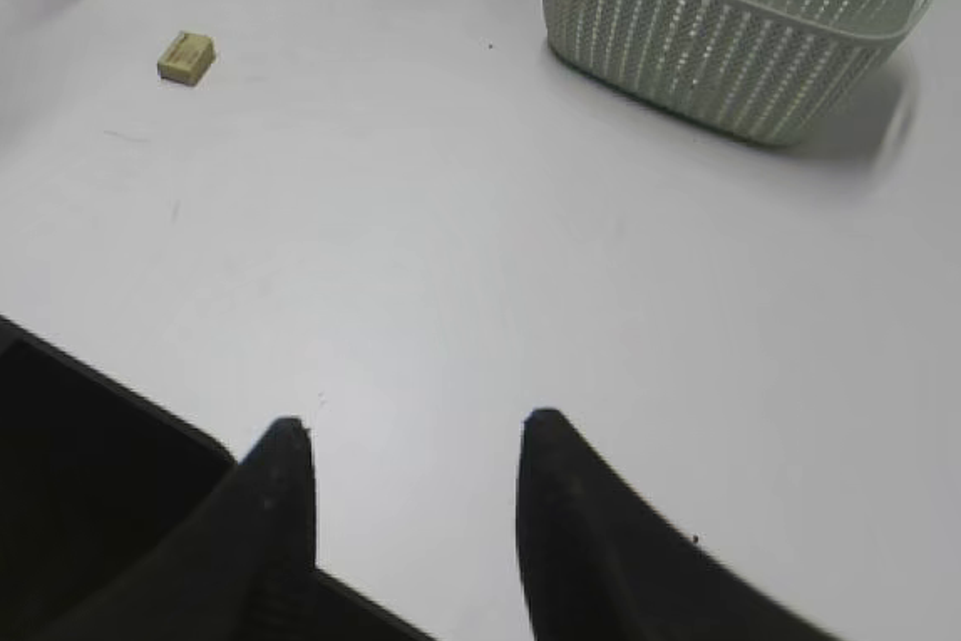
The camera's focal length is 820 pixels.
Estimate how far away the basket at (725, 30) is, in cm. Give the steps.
Actual size ~ 19.2 cm
Edges: (548, 38), (904, 38)
Size in the image = 904 - 548 = 356 px
Distance = focal length * actual size / size in the image = 820 * 19.2 / 356 = 44.2 cm
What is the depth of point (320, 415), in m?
0.369
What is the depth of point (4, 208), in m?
0.425
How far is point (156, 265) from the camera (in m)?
0.410
